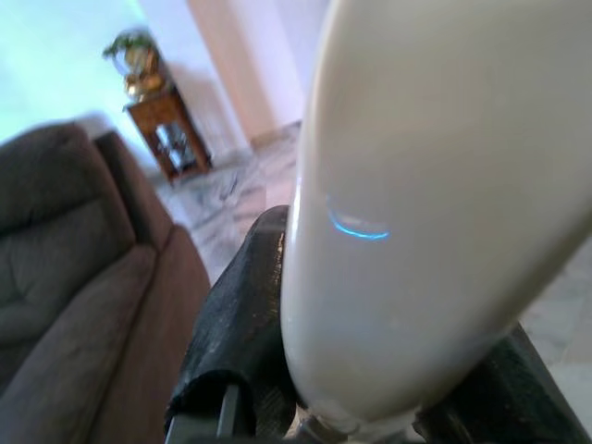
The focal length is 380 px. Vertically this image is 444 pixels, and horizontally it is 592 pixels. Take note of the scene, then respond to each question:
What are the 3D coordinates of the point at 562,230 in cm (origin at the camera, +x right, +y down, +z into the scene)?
(4.1, 0.2, 5.7)

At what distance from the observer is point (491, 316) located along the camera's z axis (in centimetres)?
6.3

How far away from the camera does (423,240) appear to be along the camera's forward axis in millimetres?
60

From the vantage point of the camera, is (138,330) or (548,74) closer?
(548,74)

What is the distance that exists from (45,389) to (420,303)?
37.04 inches

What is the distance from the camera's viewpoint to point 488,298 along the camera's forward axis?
61 mm

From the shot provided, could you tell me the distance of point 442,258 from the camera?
0.060m

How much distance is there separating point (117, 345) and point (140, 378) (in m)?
0.099

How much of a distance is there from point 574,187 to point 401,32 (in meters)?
0.034

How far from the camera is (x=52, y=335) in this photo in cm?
87.5

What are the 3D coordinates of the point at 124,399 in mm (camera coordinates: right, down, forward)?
(-374, 394, 820)

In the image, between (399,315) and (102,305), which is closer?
(399,315)

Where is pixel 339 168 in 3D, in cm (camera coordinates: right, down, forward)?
(0.7, -0.8, 6.2)

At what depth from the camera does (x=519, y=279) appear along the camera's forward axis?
0.061 m

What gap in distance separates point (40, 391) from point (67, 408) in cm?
7.6

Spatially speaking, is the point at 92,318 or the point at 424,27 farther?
the point at 92,318

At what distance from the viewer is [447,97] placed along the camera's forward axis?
0.055 m

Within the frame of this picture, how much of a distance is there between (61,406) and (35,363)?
142 mm

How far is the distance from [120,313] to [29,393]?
0.732 feet

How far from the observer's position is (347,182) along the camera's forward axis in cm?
6.2

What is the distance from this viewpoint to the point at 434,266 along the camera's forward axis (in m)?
0.061
